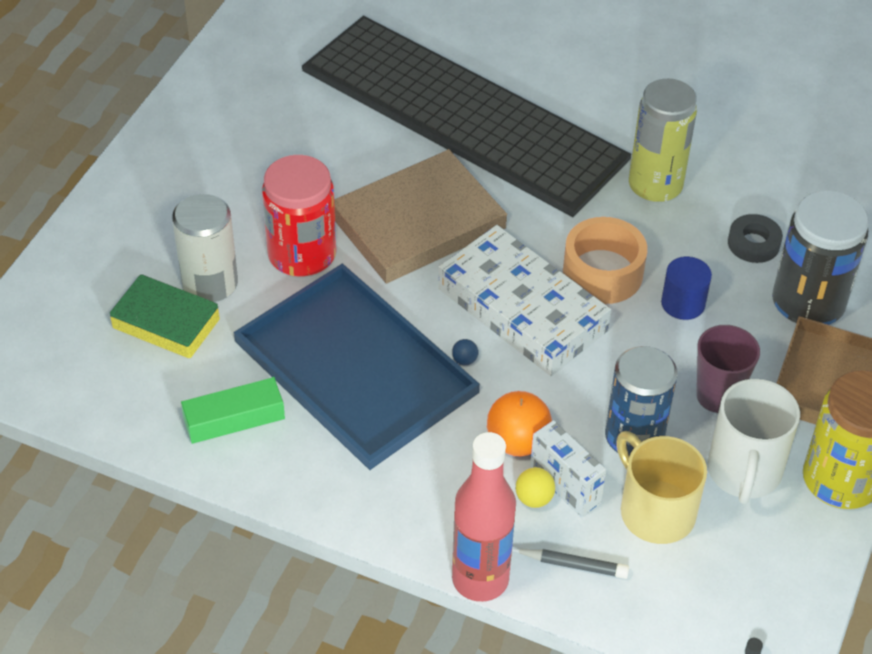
- How far back from the lens is the block @ x=232, y=410?
- around 1.86 meters
- dist the block @ x=232, y=410 to the cup @ x=723, y=362?
- around 0.55 meters
- Find the real distance, not the image one, between the point at x=651, y=155 and the cylinder @ x=686, y=288.
- around 0.19 meters
- Can you tell how far the cylinder @ x=686, y=288 is from the camera?
- around 1.96 meters
- The point at x=336, y=245 is how far from the camera?
- around 2.06 meters
- How much distance separates the camera from the point at x=698, y=396?
- around 1.91 meters
- Check whether the distance from the camera to the marker @ x=577, y=562 is below 4 meters. True or false?
- true
- For this image, determine the depth of the cup @ x=723, y=362.
- around 1.92 meters
